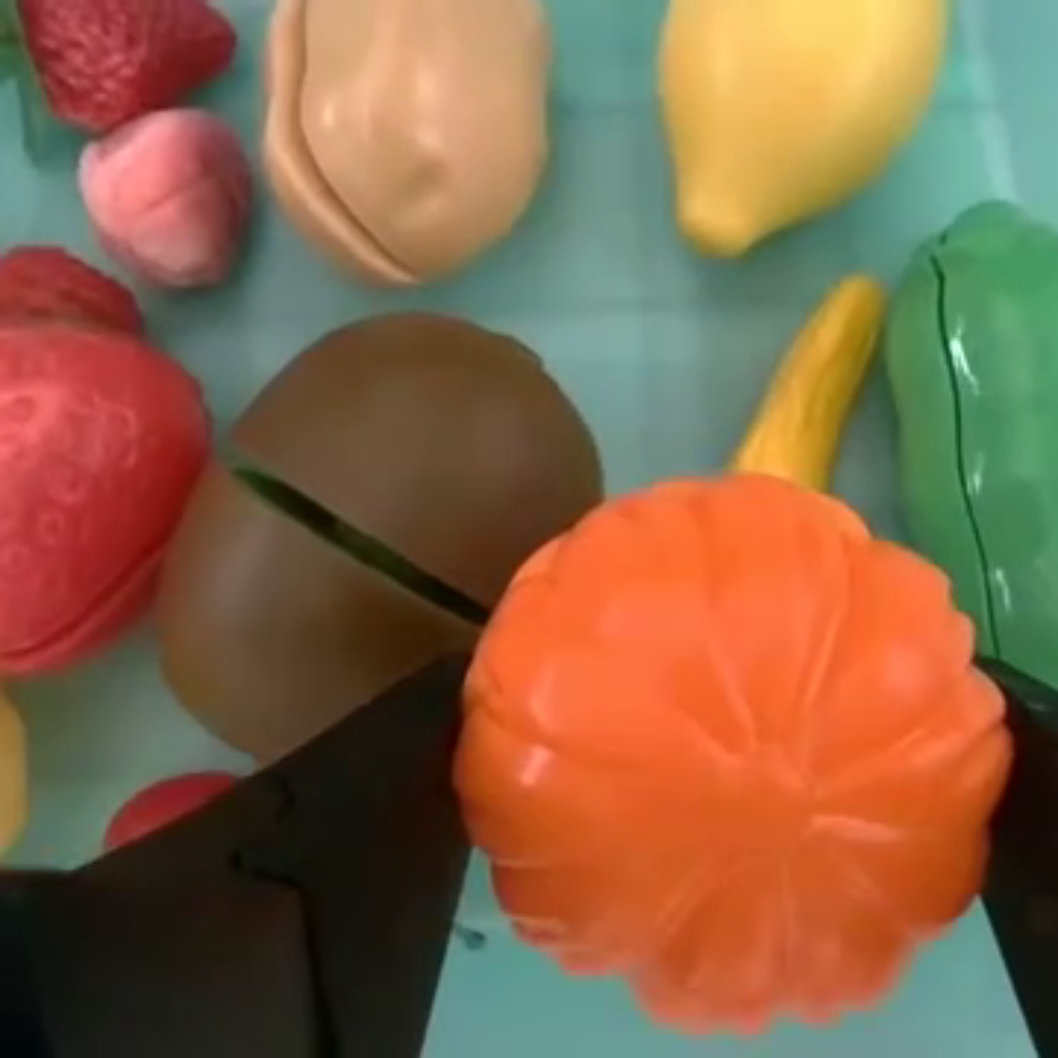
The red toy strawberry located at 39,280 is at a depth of 0.145 m.
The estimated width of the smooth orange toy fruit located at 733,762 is 0.047 m.
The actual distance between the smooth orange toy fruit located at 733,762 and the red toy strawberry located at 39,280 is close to 0.134 m.
